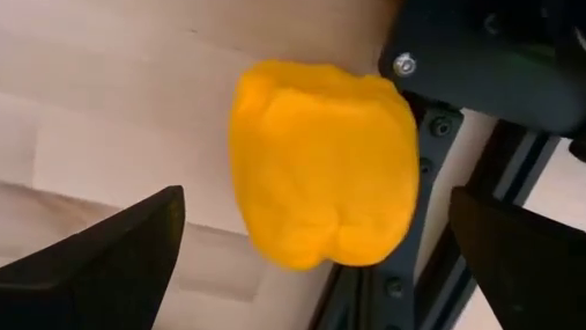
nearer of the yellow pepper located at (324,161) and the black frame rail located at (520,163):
yellow pepper
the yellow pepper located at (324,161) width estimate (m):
0.07
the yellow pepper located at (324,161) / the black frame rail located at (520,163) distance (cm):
12
